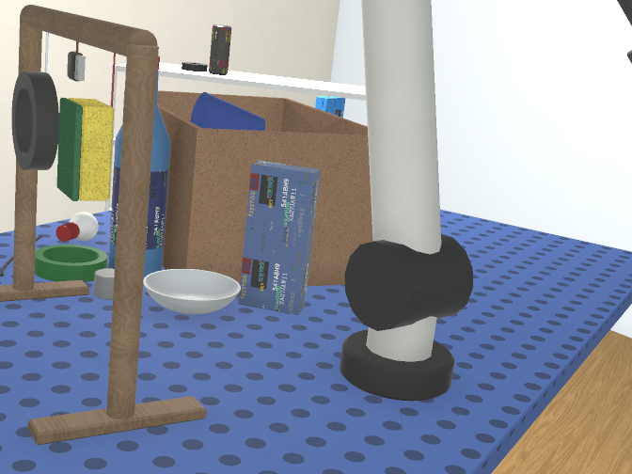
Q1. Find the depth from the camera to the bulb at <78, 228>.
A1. 132.0 cm

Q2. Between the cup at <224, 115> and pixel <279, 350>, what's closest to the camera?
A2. pixel <279, 350>

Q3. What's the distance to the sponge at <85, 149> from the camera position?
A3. 78.4 cm

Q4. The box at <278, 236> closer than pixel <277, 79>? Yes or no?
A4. yes

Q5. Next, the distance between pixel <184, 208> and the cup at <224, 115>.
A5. 27.5 cm

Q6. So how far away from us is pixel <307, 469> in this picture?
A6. 76.9 cm

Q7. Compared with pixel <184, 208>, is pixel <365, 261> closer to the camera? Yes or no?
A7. yes

